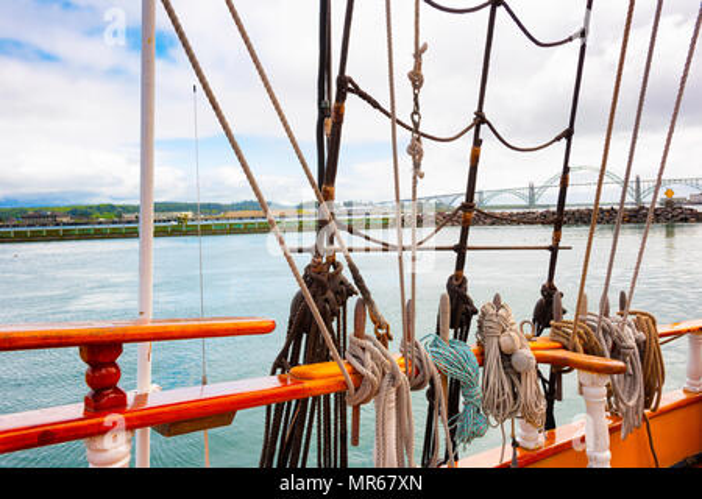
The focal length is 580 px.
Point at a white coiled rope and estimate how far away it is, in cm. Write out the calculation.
Pixel: (507, 370)
Edge pixels: (495, 295), (501, 459)
Apparent span = sqrt((501 - 495)^2 + (459 - 295)^2) = 164 px
Actual span ≈ 55.0 cm
Depth = focal length * actual span / apparent span = 580 * 55.0 / 164 = 194.5 cm
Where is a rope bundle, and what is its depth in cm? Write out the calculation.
Pixel: (384, 399)
Edge pixels: (364, 336), (404, 467)
Apparent span = sqrt((404 - 364)^2 + (467 - 336)^2) = 137 px
Actual span ≈ 39.4 cm
Depth = focal length * actual span / apparent span = 580 * 39.4 / 137 = 166.8 cm
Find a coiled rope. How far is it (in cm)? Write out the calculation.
Pixel: (629, 379)
Edge pixels: (613, 317), (635, 428)
Apparent span = sqrt((635 - 613)^2 + (428 - 317)^2) = 113 px
Actual span ≈ 43.1 cm
Depth = focal length * actual span / apparent span = 580 * 43.1 / 113 = 221.2 cm
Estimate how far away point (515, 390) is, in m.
1.961
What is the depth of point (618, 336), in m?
2.158
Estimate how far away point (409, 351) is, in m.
1.736
